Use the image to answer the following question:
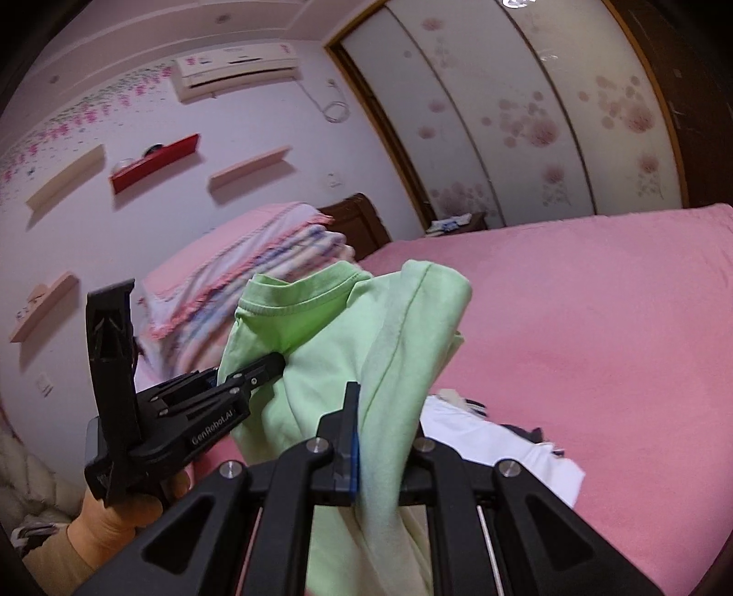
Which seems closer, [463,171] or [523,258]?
[523,258]

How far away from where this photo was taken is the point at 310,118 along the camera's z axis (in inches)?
57.87

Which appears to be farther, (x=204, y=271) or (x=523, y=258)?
(x=523, y=258)

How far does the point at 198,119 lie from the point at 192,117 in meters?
0.04

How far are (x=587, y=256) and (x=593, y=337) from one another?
387 millimetres

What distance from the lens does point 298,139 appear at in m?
1.43

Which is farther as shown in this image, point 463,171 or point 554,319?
point 463,171

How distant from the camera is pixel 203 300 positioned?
58.7 centimetres

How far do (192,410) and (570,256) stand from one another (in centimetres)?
96.7

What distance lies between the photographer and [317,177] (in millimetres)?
1535

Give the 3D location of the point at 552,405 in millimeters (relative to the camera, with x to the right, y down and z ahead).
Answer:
(306, 147, 374)

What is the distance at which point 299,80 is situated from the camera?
1.37 metres

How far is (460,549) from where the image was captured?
0.04m

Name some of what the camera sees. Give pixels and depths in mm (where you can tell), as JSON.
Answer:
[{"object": "green garment", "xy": [367, 349]}, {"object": "pink bed", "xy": [596, 321], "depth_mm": 452}]

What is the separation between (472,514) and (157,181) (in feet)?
5.01

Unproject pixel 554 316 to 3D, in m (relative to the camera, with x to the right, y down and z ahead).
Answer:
(0.430, 0.001, 0.544)

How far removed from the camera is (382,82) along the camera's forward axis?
1.57 metres

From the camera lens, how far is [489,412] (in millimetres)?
437
